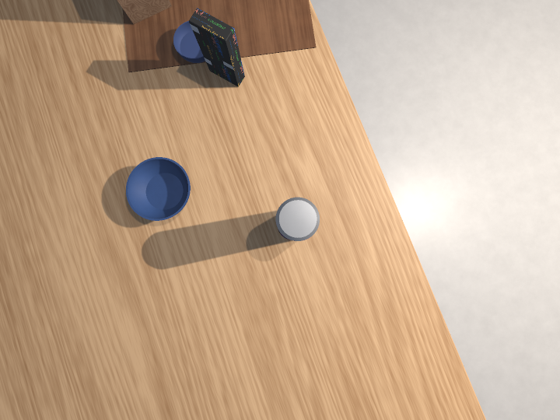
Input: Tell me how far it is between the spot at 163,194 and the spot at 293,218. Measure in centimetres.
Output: ~25 cm.
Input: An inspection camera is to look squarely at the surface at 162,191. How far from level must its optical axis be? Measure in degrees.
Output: ~90 deg.
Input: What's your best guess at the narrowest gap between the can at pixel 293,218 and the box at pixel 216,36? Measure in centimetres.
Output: ~22 cm.
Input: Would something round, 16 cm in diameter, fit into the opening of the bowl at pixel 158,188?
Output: No.
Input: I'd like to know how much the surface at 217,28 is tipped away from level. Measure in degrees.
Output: ~0 deg.
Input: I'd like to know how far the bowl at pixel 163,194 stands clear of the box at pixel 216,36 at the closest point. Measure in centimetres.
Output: ~17 cm.
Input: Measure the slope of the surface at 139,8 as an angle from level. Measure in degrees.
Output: ~90 deg.
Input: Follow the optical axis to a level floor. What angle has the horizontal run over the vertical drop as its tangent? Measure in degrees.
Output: ~5 deg.
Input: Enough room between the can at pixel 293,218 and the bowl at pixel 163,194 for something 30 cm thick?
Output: No.
